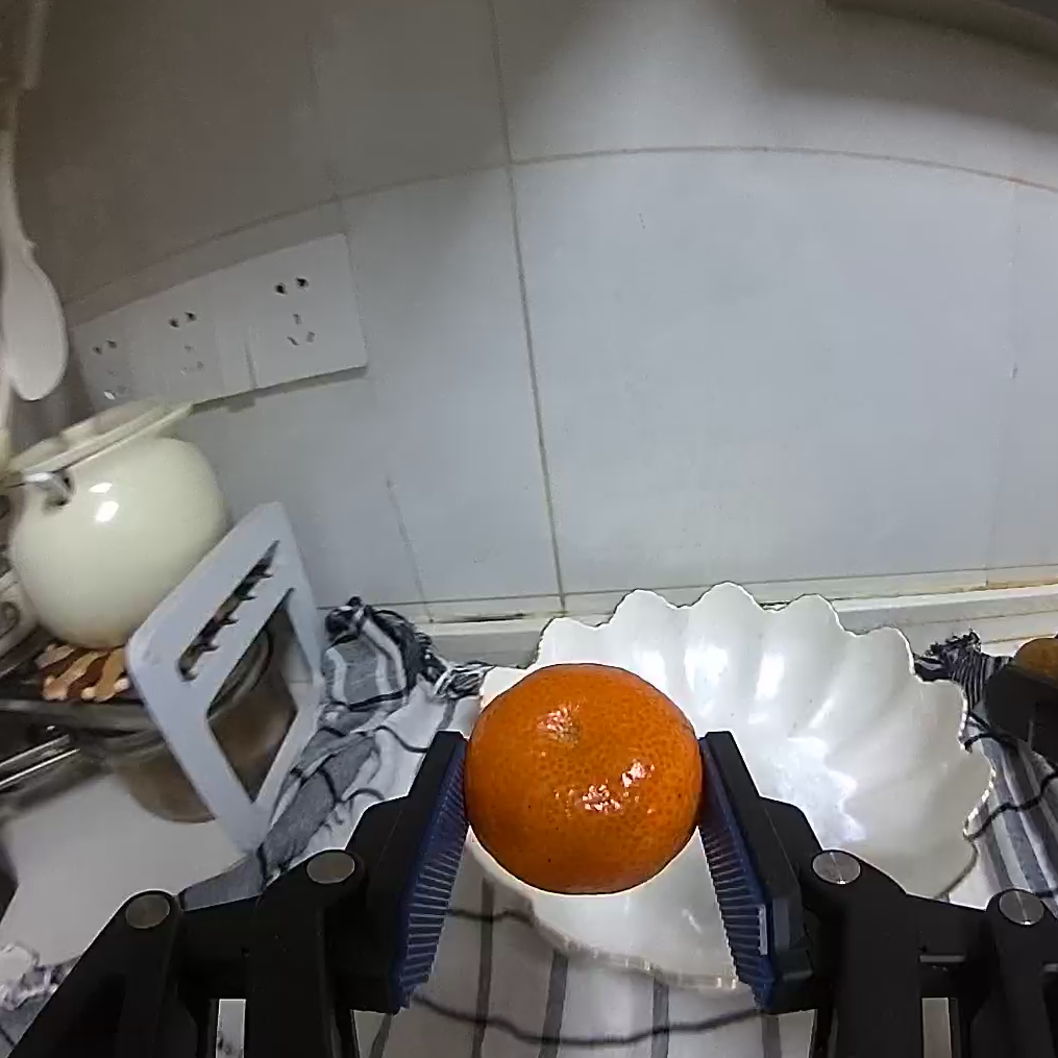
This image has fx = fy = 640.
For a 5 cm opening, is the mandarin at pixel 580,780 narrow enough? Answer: Yes
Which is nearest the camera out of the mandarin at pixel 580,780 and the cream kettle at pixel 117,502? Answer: The mandarin
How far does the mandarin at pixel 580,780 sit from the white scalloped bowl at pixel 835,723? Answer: 33.7 cm
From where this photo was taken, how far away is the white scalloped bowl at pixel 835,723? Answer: 38.3 cm
